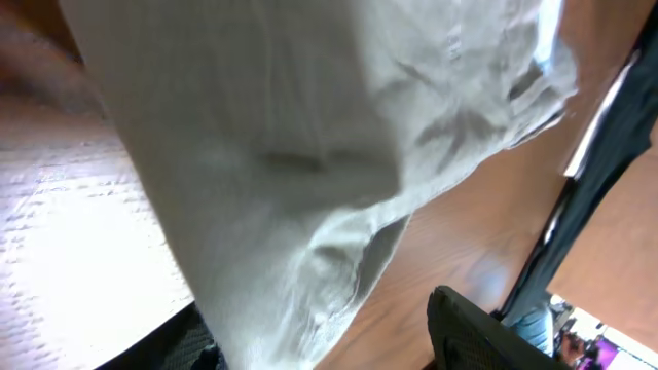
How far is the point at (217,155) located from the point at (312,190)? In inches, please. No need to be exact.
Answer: 2 inches
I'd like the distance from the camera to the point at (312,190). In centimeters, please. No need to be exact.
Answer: 16 centimeters
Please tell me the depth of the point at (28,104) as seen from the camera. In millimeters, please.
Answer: 90 millimeters
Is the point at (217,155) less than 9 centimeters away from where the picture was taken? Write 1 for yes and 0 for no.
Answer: 0
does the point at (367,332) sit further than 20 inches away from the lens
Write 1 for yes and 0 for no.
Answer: 0
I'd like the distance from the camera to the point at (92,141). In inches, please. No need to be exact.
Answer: 4 inches
